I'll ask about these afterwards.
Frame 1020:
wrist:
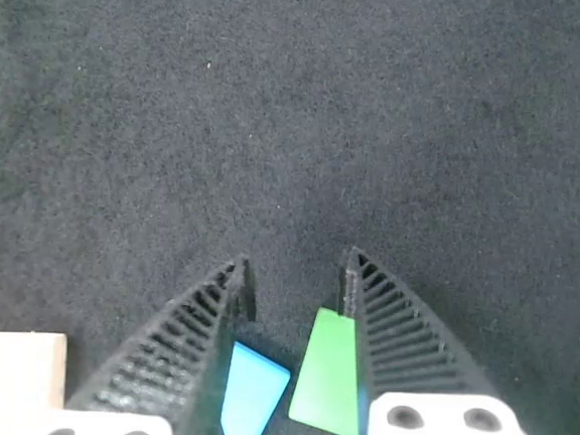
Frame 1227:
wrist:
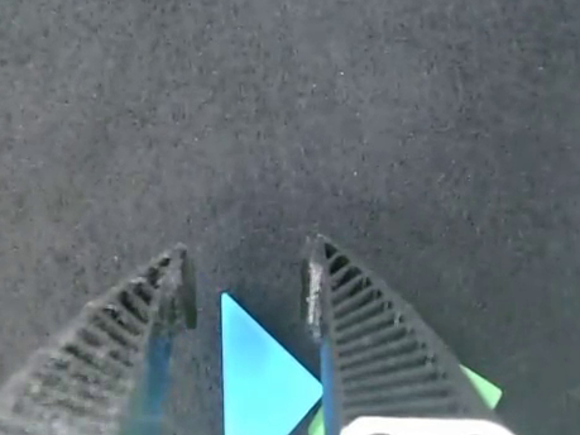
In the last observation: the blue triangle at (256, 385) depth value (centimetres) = 14.5
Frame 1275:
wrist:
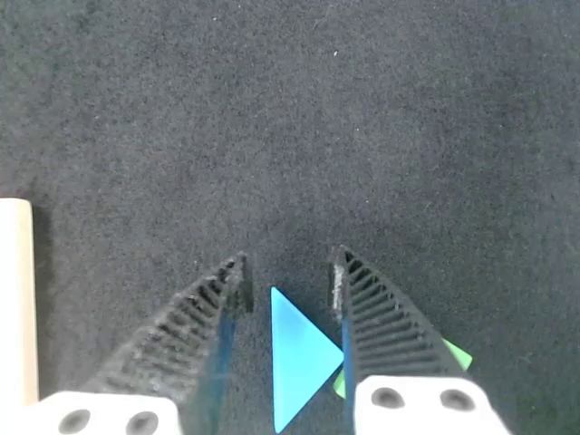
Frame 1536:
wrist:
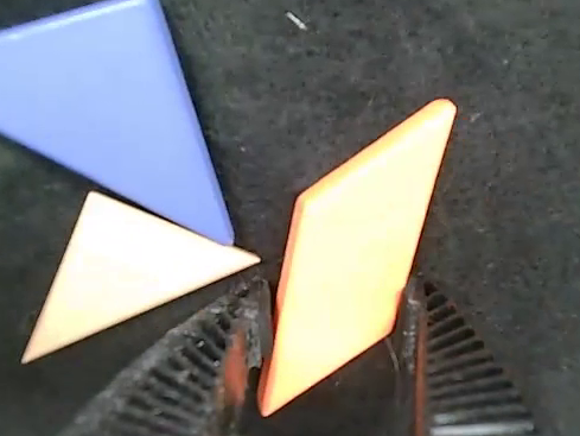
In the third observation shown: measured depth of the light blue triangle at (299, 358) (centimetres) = 14.2
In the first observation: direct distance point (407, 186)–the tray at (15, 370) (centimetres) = 14.7
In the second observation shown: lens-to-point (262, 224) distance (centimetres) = 15.4
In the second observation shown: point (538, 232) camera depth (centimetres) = 16.3
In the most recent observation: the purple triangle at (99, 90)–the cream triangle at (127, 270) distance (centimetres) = 3.7
